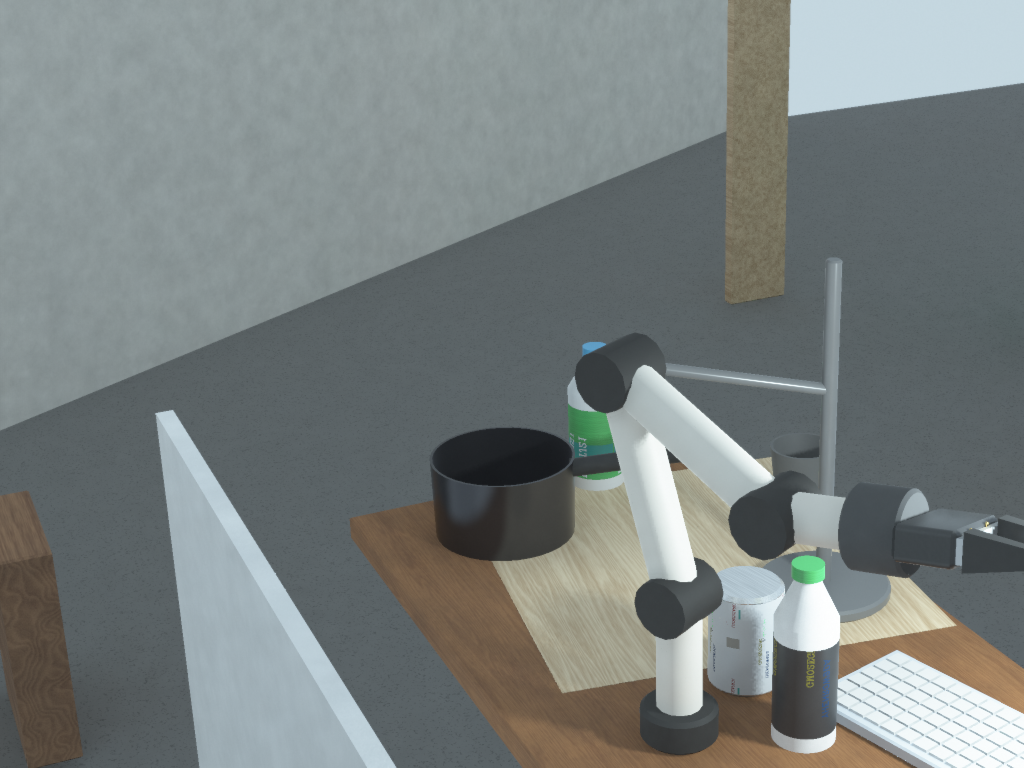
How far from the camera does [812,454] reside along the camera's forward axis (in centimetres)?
204.0

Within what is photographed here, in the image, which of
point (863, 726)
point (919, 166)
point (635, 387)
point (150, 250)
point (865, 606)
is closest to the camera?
point (635, 387)

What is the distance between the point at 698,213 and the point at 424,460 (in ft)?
6.913

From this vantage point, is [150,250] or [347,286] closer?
[150,250]

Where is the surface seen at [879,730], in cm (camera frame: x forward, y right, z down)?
(161.7, 34.2, 32.3)

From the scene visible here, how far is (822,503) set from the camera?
1408 mm

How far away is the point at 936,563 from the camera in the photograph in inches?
51.93

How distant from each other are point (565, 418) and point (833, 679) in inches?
105.79

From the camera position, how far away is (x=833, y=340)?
5.818 ft

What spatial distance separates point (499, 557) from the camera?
6.506ft

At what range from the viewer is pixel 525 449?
2106mm

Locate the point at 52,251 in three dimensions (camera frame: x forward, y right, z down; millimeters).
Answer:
(4349, -1151, -332)

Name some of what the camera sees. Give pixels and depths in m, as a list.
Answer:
- bottle (805, 662): 1.575 m
- pot (510, 508): 1.958 m

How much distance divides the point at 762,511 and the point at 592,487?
0.738 metres

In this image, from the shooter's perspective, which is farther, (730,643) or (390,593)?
(390,593)

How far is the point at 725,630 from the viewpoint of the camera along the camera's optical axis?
1.679 meters

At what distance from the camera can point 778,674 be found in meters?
1.598

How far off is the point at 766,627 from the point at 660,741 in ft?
0.513
